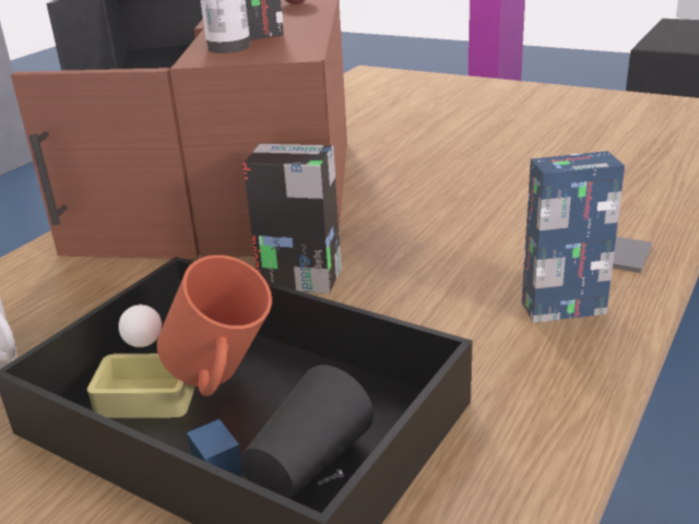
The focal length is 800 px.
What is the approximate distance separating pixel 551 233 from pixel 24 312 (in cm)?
64.6

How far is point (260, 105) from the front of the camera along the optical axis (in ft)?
3.241

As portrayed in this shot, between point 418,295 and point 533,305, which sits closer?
point 533,305

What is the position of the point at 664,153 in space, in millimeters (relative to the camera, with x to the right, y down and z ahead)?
(519, -179, 1332)

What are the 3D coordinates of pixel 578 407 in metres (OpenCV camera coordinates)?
(0.223, 0.142, 0.786)

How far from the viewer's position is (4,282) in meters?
1.066

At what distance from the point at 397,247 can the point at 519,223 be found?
18.4 cm

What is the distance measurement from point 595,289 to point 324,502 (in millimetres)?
409

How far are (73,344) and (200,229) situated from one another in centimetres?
29.4

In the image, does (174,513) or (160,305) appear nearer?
(174,513)

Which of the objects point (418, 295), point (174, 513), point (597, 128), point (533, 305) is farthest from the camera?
point (597, 128)

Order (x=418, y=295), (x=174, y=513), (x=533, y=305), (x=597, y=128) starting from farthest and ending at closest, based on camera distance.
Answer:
1. (x=597, y=128)
2. (x=418, y=295)
3. (x=533, y=305)
4. (x=174, y=513)

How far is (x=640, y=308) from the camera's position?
0.933 metres

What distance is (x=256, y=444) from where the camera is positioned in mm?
661

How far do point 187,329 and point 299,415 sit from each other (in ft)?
0.475

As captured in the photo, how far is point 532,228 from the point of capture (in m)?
0.883

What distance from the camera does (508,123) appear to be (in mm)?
1496

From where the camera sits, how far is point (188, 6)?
2.423 metres

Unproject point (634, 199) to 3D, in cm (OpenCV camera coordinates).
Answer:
(41.8, -9.2, 118.7)

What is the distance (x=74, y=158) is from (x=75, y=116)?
60mm

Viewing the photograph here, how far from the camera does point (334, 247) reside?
39.61 inches

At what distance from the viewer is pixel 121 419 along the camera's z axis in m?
0.798
